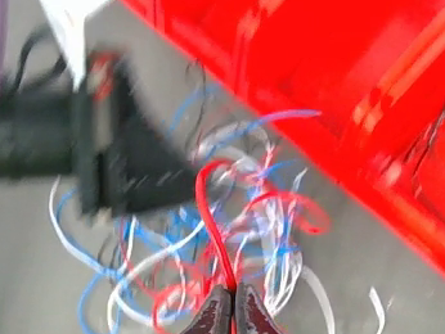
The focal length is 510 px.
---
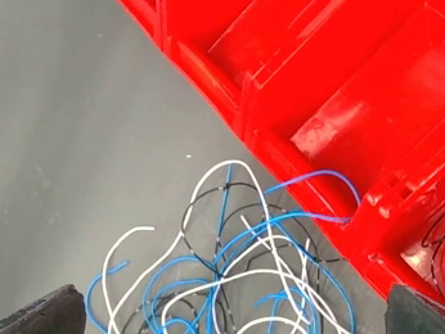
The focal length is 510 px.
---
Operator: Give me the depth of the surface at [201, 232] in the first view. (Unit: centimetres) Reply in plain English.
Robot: Around 44.8 cm.
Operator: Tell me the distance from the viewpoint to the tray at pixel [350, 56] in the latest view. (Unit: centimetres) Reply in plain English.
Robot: 37.1 cm from the camera.
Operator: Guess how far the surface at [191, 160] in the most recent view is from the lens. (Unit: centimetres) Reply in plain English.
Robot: Maybe 45.1 cm.
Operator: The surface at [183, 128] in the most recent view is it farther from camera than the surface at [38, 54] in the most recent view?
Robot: No.
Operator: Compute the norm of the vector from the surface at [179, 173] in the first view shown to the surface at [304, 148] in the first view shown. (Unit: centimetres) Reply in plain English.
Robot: Estimated: 11.1 cm.
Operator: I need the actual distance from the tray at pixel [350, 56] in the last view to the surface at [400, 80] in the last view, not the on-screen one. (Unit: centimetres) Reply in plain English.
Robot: It's about 4.2 cm.
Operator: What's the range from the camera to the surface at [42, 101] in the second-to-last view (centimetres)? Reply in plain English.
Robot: The depth is 29.0 cm.
